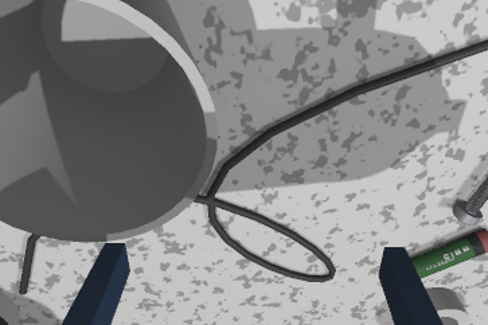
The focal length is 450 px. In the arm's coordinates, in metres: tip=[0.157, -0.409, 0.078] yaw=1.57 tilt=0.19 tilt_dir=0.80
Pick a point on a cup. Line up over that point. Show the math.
Cup: pixel (62, 105)
Spot straight below the gripper: (229, 112)
Offset right in the picture: about -0.065 m
Offset up in the picture: about 0.019 m
Picture right, in the arm's axes = (cos(yaw), sin(yaw)) = (cos(1.57), sin(1.57)) = (0.001, 1.000)
Picture up, in the arm's axes = (-sin(yaw), cos(yaw)) = (-1.000, 0.001)
Move = offset right * picture right + offset up * picture up = -0.065 * (0.001, 1.000) + 0.019 * (-1.000, 0.001) = (-0.019, -0.065) m
New position = tip + move = (0.157, -0.409) + (-0.019, -0.065) = (0.138, -0.474) m
Length of the move = sqrt((-0.019)^2 + (-0.065)^2) = 0.068 m
Lined up before moving (within 0.02 m)? 0.068 >= 0.02, so no
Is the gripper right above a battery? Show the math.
Battery: pixel (453, 253)
Spot straight below the gripper: (229, 112)
Offset right in the picture: about 0.133 m
Offset up in the picture: about -0.096 m
Picture right, in the arm's axes = (cos(yaw), sin(yaw)) = (cos(1.57), sin(1.57)) = (0.001, 1.000)
Picture up, in the arm's axes = (-sin(yaw), cos(yaw)) = (-1.000, 0.001)
Move = offset right * picture right + offset up * picture up = 0.133 * (0.001, 1.000) + (-0.096) * (-1.000, 0.001) = (0.096, 0.133) m
New position = tip + move = (0.157, -0.409) + (0.096, 0.133) = (0.253, -0.276) m
Length of the move = sqrt(0.096^2 + 0.133^2) = 0.164 m
Lined up (within 0.02 m)? 0.164 >= 0.02, so no
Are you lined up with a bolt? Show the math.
Bolt: pixel (479, 196)
Spot straight below the gripper: (229, 112)
Offset right in the picture: about 0.136 m
Offset up in the picture: about -0.054 m
Picture right, in the arm's axes = (cos(yaw), sin(yaw)) = (cos(1.57), sin(1.57)) = (0.001, 1.000)
Picture up, in the arm's axes = (-sin(yaw), cos(yaw)) = (-1.000, 0.001)
Move = offset right * picture right + offset up * picture up = 0.136 * (0.001, 1.000) + (-0.054) * (-1.000, 0.001) = (0.054, 0.136) m
New position = tip + move = (0.157, -0.409) + (0.054, 0.136) = (0.211, -0.273) m
Length of the move = sqrt(0.054^2 + 0.136^2) = 0.146 m
Lined up (within 0.02 m)? 0.146 >= 0.02, so no
